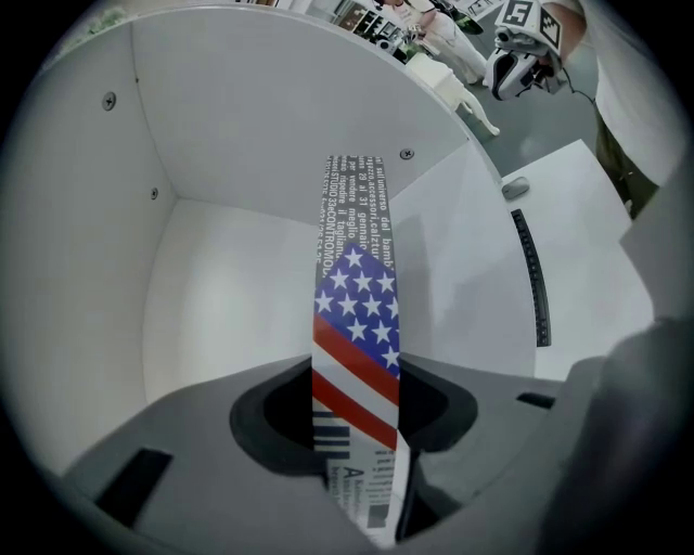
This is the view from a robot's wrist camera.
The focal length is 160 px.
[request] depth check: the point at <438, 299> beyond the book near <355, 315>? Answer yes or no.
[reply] Yes
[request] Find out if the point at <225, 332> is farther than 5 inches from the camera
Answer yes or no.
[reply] Yes
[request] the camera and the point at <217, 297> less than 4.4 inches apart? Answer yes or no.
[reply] No
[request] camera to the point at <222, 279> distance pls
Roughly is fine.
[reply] Roughly 7 inches from the viewpoint.
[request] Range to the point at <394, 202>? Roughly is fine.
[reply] It's 8 inches away.
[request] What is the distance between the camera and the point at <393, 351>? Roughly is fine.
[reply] I'd say 3 inches.
